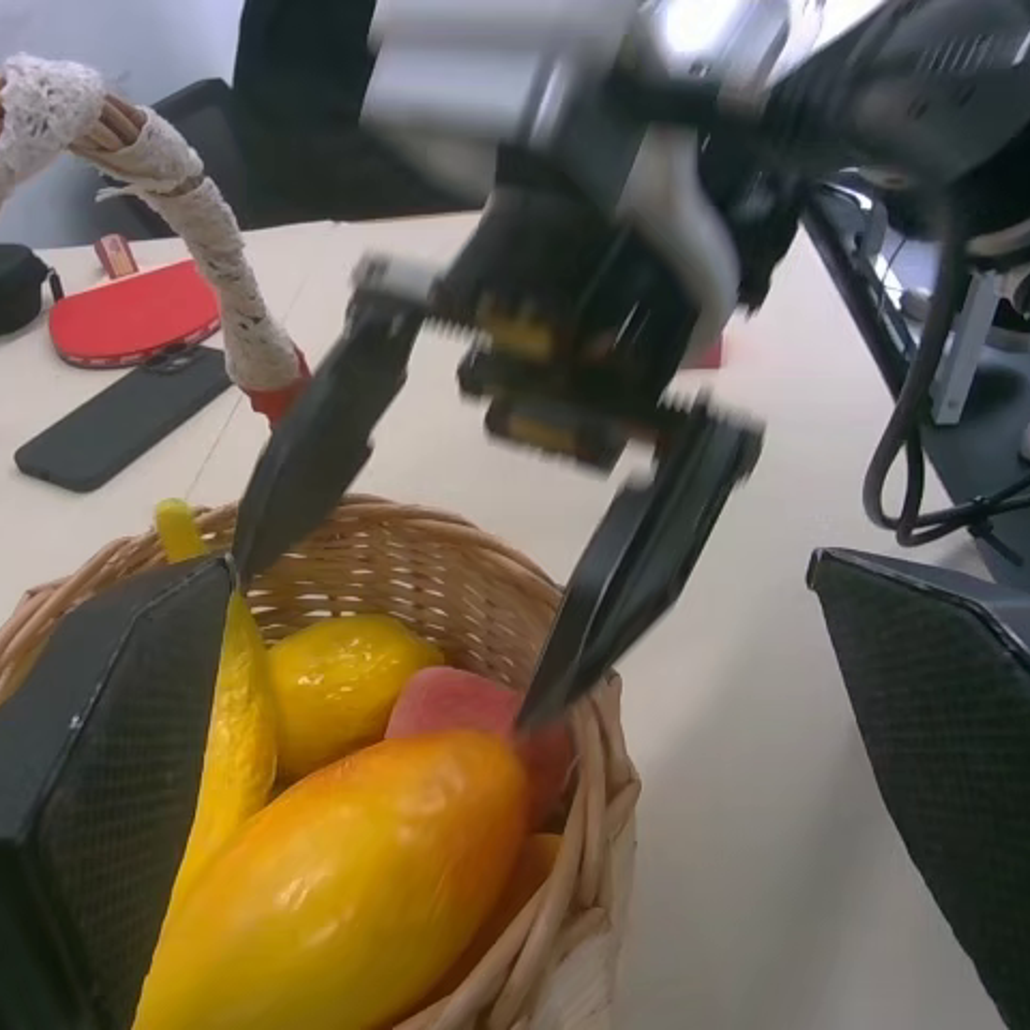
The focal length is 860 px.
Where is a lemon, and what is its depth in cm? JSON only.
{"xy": [337, 674], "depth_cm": 27.8}
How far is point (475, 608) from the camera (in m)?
0.290
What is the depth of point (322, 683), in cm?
27.6
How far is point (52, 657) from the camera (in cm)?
7.2
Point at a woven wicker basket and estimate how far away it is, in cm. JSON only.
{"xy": [419, 567], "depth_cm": 30.8}
